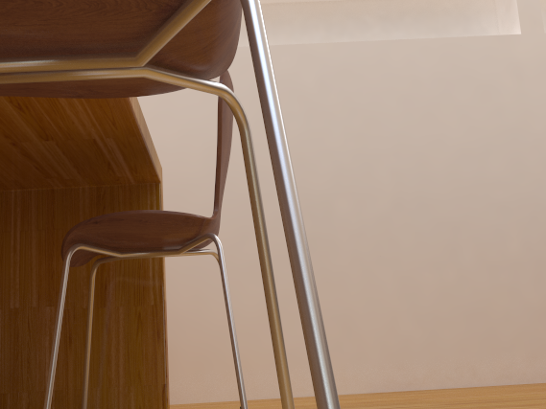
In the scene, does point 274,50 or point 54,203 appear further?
point 274,50

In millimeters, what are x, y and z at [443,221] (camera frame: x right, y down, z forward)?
(577, 57, 2900)

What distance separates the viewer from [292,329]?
2808 mm

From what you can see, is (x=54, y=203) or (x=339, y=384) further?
(x=339, y=384)

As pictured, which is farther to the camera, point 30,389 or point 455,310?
point 455,310

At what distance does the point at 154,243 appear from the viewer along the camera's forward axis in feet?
5.64

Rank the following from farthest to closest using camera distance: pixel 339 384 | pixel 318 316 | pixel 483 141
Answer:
pixel 483 141, pixel 339 384, pixel 318 316

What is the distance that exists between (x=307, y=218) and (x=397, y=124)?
460mm

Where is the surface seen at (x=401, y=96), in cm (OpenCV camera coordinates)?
(45, -38, 298)

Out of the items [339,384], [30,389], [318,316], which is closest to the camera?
[318,316]

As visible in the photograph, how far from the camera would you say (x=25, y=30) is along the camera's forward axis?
0.63 m

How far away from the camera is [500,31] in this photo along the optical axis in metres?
3.26

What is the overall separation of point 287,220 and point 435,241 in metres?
2.46

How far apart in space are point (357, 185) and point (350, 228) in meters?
0.15

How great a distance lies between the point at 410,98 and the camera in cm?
298

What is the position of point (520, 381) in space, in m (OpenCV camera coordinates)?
(0.80, 0.57, 2.81)

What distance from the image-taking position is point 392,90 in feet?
9.78

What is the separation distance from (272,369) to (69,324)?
3.04 feet

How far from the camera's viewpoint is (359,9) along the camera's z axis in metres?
3.27

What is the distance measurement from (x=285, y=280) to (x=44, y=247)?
3.25ft

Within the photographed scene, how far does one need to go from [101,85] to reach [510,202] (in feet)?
7.75

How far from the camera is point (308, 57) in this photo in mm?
2990

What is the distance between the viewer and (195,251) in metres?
1.84
